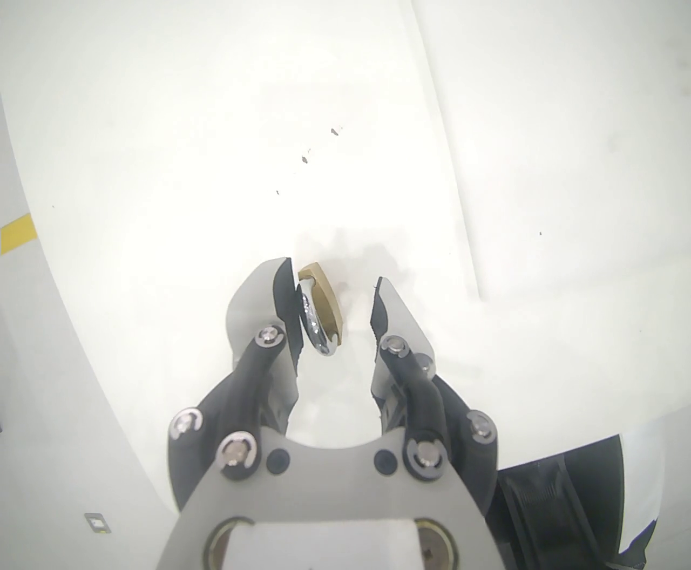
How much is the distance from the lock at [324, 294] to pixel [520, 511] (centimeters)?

75.6 centimetres.

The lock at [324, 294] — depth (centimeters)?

13.8 centimetres.

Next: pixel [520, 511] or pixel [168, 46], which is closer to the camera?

Pixel [168, 46].

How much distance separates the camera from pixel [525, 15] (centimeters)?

13.1 centimetres.

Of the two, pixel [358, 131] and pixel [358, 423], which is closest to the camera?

Pixel [358, 131].

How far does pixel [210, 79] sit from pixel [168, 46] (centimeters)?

3.8 centimetres.

